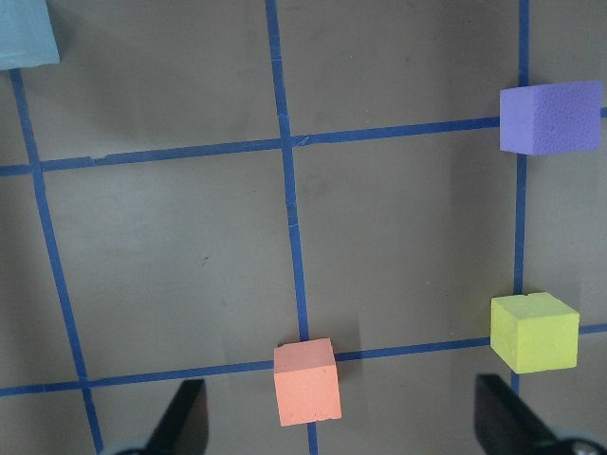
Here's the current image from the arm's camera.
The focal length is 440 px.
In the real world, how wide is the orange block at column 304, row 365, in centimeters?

Something like 6 centimeters.

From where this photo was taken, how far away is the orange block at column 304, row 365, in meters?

The depth is 0.43 meters.

